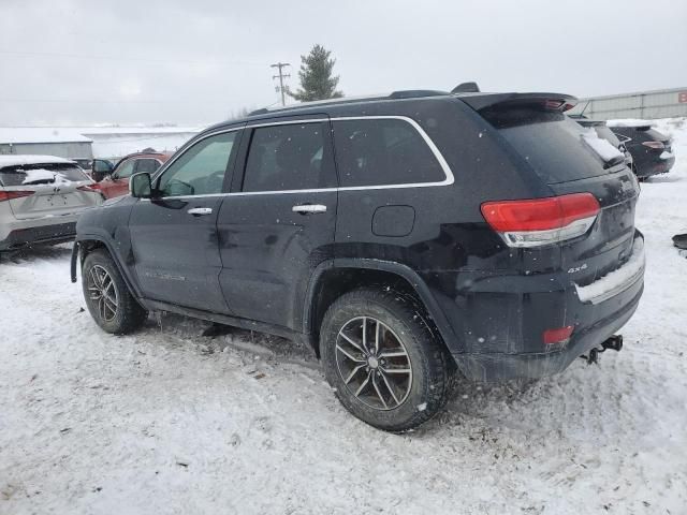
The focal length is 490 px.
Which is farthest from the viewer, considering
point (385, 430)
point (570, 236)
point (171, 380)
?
point (171, 380)

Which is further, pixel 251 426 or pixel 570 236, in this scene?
pixel 251 426

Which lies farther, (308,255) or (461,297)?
(308,255)

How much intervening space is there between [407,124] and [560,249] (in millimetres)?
1038

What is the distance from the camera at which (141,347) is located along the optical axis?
4.38 metres

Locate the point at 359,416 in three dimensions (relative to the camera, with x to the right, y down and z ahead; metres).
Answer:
(0.09, 0.96, 2.99)

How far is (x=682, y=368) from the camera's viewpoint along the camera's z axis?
337 cm

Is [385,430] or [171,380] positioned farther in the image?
[171,380]

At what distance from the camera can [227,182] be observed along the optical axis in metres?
3.56

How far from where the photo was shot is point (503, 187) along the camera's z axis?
2.35m

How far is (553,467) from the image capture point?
2.53m

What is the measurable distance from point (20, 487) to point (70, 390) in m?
1.14

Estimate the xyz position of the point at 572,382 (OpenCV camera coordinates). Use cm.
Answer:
(152, 83, 328)

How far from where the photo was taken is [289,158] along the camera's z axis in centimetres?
326

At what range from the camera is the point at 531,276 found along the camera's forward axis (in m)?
2.29

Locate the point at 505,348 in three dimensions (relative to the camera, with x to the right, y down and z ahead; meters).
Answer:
(0.79, 0.45, 2.43)

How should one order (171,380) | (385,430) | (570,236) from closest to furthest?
(570,236) < (385,430) < (171,380)

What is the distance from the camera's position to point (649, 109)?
3067cm

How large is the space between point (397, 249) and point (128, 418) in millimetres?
2068

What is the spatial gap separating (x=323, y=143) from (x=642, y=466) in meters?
2.46

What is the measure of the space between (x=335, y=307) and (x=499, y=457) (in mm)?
1218

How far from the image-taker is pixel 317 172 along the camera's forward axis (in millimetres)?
3045

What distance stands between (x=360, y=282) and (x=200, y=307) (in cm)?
158
